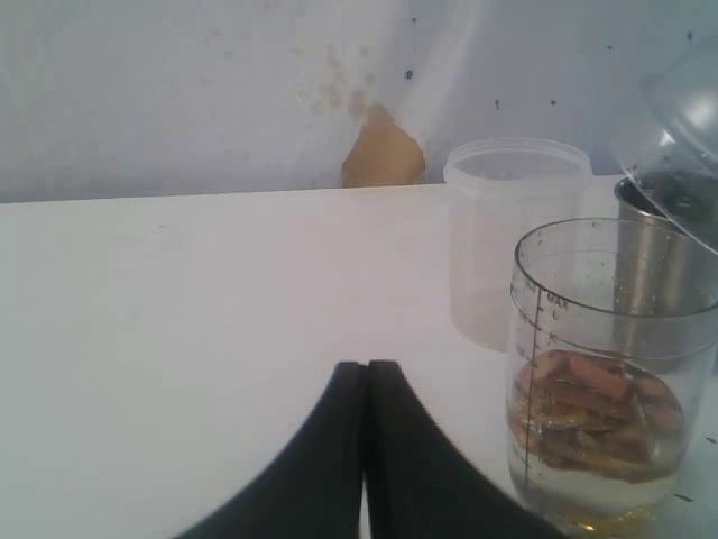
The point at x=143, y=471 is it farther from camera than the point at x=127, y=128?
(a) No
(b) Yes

(a)

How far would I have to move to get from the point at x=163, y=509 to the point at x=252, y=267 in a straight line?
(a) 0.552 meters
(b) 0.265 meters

(b)

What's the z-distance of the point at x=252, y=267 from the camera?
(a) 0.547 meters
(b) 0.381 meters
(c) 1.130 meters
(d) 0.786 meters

(a)

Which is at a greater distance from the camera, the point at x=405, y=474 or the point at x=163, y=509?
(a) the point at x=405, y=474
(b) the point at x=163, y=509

(b)

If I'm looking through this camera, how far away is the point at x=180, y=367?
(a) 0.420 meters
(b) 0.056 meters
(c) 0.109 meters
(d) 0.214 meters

(a)

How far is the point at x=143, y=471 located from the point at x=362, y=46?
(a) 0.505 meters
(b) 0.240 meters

(a)

